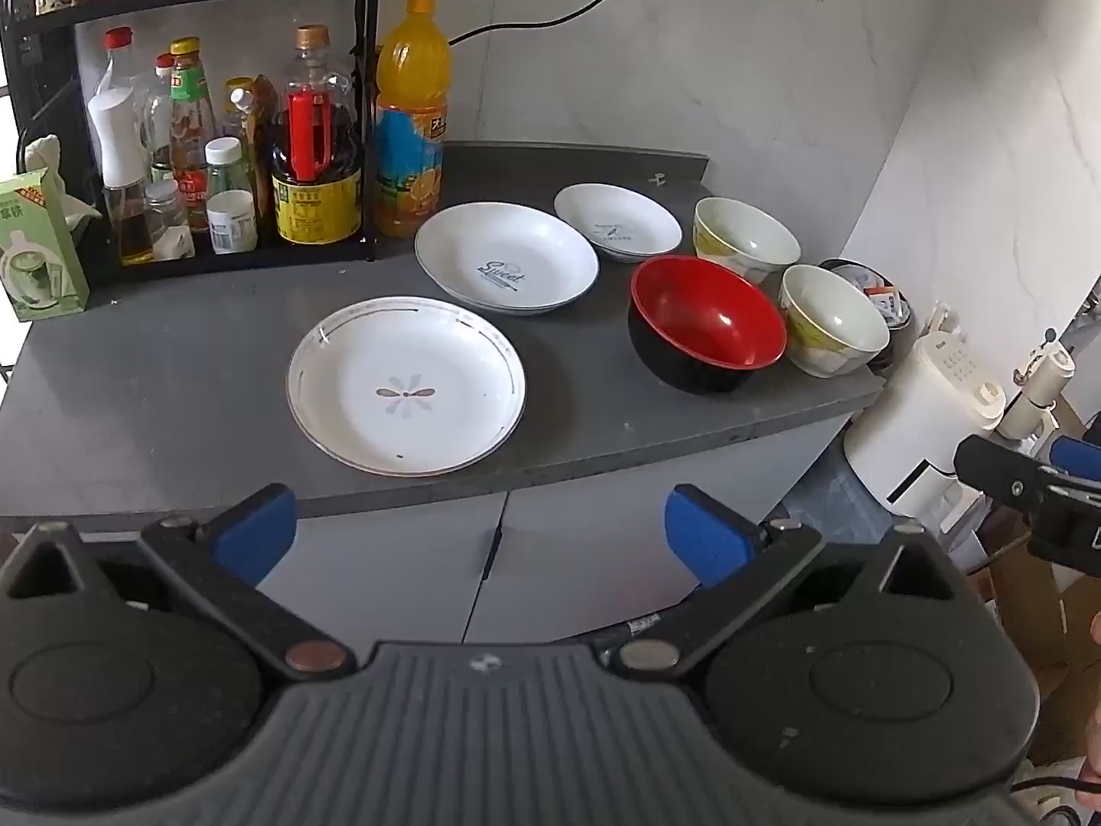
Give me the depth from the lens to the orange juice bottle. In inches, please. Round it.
~22 inches.

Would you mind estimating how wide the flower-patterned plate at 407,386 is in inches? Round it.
~8 inches.

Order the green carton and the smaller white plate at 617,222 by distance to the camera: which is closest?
The green carton.

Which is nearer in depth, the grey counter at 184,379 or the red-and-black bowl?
The grey counter.

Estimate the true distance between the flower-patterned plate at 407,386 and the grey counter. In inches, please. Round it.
~8 inches.

